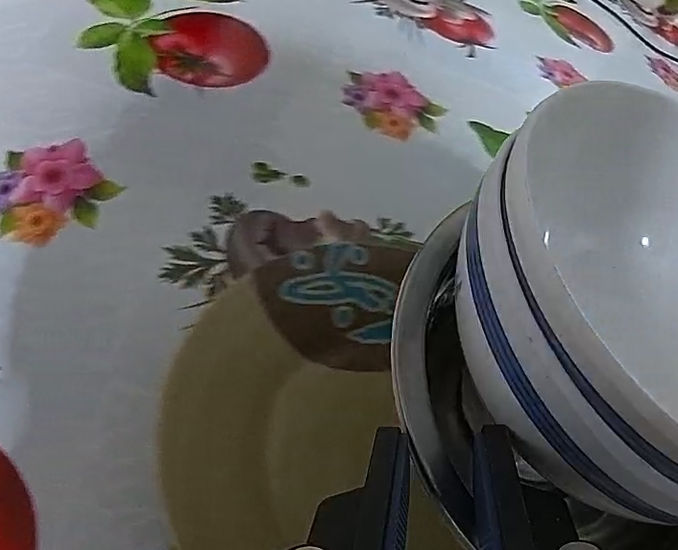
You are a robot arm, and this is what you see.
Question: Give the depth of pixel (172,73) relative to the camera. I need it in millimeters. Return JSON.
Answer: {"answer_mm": 277}

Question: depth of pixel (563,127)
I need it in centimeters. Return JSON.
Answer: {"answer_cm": 12.8}

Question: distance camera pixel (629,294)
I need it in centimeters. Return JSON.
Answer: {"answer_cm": 15.4}

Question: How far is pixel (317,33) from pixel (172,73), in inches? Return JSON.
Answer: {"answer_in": 3.8}

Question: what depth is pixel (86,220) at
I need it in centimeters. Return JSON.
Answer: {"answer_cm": 22.1}

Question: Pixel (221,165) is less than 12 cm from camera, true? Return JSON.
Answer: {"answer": false}

